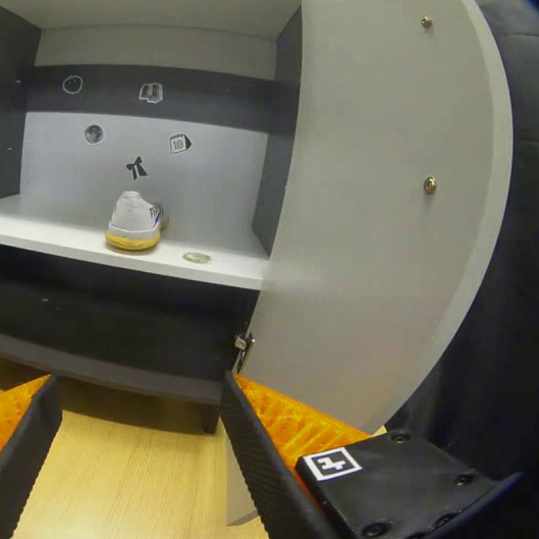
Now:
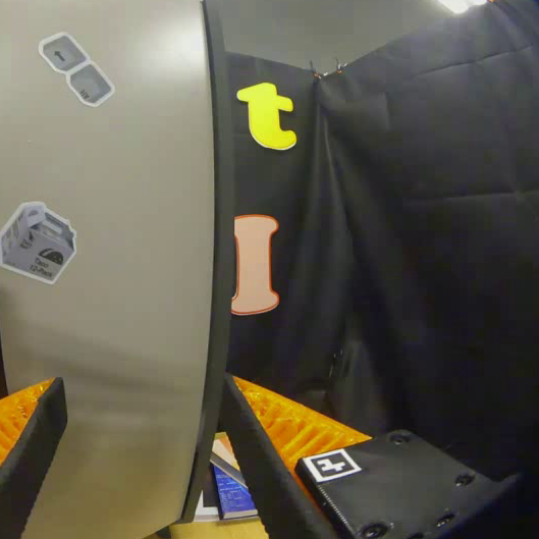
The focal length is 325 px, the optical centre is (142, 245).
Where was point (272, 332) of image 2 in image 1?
hidden
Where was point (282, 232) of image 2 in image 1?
hidden
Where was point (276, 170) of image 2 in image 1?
hidden
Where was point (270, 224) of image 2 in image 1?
hidden
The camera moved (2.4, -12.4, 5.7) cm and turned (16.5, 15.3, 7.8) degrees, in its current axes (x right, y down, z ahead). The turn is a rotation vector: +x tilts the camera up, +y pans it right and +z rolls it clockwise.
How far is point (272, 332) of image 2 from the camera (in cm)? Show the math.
Match in image 1: hidden, so can't triangulate
Depth ≈ 85.5 cm
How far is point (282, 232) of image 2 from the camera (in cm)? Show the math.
Match in image 1: hidden, so can't triangulate
Depth ≈ 87.8 cm
